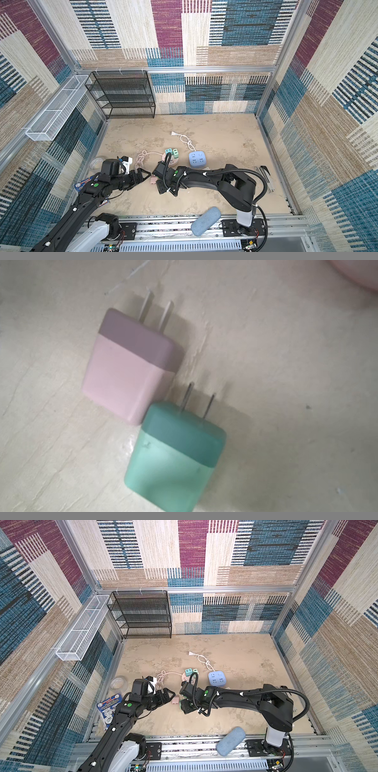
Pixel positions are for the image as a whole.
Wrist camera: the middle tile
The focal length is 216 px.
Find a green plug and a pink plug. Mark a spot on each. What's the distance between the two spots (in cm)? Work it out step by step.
Green plug: at (174, 462), depth ≈ 10.3 cm
Pink plug: at (131, 366), depth ≈ 10.5 cm
Gap across the image ≈ 4.8 cm
Depth gap = 10.5 - 10.3 = 0.2 cm
Straight-line distance = √(gap across the image² + depth gap²) = √(4.8² + 0.2²) = 4.8 cm
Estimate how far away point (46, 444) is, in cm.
15.9
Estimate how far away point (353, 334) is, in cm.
10.1
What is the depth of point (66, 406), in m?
0.151
